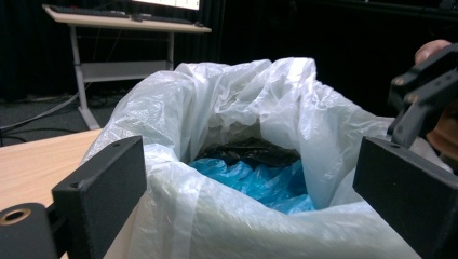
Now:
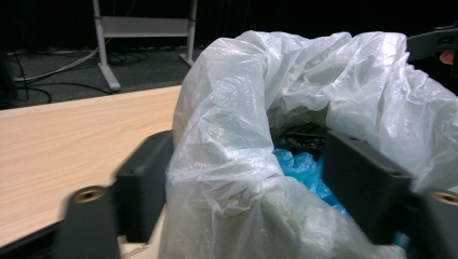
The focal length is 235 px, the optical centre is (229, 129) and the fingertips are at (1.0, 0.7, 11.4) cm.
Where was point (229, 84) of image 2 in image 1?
[143, 101]
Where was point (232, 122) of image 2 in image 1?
[139, 126]
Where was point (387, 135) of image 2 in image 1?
[303, 138]
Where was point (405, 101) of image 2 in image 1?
[315, 110]
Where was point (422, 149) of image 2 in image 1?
[332, 147]
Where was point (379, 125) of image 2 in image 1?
[297, 131]
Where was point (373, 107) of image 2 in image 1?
[289, 116]
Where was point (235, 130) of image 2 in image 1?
[142, 132]
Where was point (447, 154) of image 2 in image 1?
[350, 149]
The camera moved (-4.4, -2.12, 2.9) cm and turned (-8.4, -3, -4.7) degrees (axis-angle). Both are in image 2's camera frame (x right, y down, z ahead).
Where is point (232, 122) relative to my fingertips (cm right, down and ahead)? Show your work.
Same point in image 1: (139, 126)
Lens distortion: small
Corrected for the turn = (139, 126) rotated by (8.4, 3, 4.7) degrees = (154, 85)
Disparity in x = 154 − 232 = -78 px
Pixels from centre = 154 − 229 = -75 px
Depth = (focal length × move right − pixels from centre × move ahead) ÷ disparity = (235 × (-4.4) − (-75) × 2.9) ÷ (-78) = (-1034 − (-217.5)) ÷ (-78) = -816.5 ÷ (-78) = 10.5 cm
Right of the camera = (x − centre x) × depth ÷ focal length = (232 − 229) × 10.5 ÷ 235 = 0.1 cm
Down from the camera = (y − centre y) × depth ÷ focal length = (122 − 129) × 10.5 ÷ 235 = -0.3 cm
Offset = (right, down, depth) − fingertips = (0.1, -0.3, 10.5) − (1.0, 0.7, 11.4) = (-0.9, -1.0, -0.9) cm
Between the fingers? maybe
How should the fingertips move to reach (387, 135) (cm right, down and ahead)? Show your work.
Same point in image 1: (303, 138)
Lens distortion: small
Corrected for the turn = (303, 138) rotated by (8.4, 3, 4.7) degrees = (317, 110)
Disparity in x = 317 − 387 = -70 px
Pixels from centre = 317 − 229 = 88 px
Depth = (focal length × move right − pixels from centre × move ahead) ÷ disparity = (235 × (-4.4) − 88 × 2.9) ÷ (-70) = (-1034 − 255.2) ÷ (-70) = -1289.2 ÷ (-70) = 18.4 cm
Right of the camera = (x − centre x) × depth ÷ focal length = (387 − 229) × 18.4 ÷ 235 = 12.4 cm
Down from the camera = (y − centre y) × depth ÷ focal length = (135 − 129) × 18.4 ÷ 235 = 0.5 cm
Offset = (right, down, depth) − fingertips = (12.4, 0.5, 18.4) − (1.0, 0.7, 11.4) = (11.4, -0.2, 7.0) cm
Between the fingers? no
